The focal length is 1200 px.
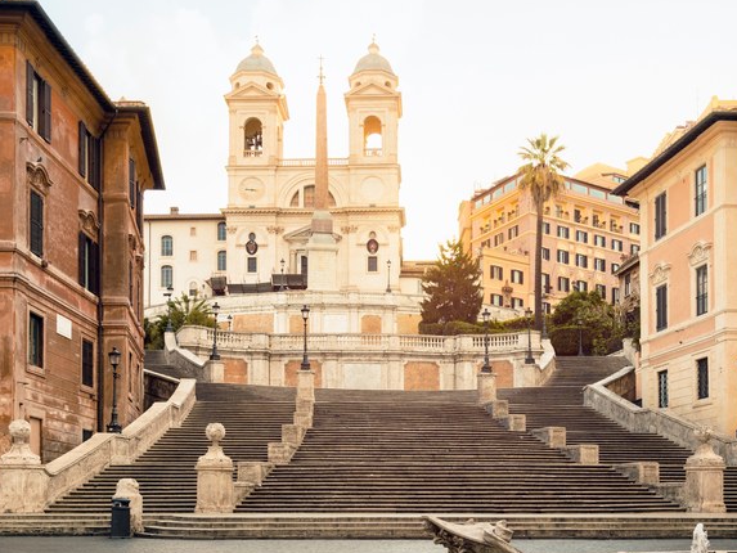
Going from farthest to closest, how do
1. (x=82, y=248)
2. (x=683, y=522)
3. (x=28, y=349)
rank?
(x=82, y=248)
(x=28, y=349)
(x=683, y=522)

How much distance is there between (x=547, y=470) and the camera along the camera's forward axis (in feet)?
105

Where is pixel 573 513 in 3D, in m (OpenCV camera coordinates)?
(4.83, 5.61, 28.04)

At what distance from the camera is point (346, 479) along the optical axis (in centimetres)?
3058

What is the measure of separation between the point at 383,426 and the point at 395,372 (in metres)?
22.5

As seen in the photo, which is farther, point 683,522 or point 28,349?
point 28,349

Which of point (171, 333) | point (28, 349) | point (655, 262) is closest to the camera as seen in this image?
point (28, 349)

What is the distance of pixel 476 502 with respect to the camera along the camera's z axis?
2871cm

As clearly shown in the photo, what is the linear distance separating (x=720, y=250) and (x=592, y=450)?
9.70 metres

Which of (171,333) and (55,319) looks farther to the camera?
(171,333)

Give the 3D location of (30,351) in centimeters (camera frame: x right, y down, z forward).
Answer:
(-891, 199, 3183)

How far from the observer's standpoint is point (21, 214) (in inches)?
1235

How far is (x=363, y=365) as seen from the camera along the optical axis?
6085cm

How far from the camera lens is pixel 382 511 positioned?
28.2 meters

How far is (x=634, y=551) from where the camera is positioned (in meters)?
21.6

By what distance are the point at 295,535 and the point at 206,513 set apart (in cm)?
250

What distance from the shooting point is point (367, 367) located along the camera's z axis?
200ft

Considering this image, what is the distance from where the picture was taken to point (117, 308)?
131 ft

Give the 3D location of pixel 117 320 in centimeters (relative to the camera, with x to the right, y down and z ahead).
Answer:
(-824, 146, 3962)

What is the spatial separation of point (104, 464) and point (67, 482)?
227 centimetres

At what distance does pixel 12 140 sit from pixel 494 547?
21779 mm

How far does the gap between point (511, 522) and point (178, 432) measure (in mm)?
14172

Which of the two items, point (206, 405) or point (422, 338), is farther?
point (422, 338)
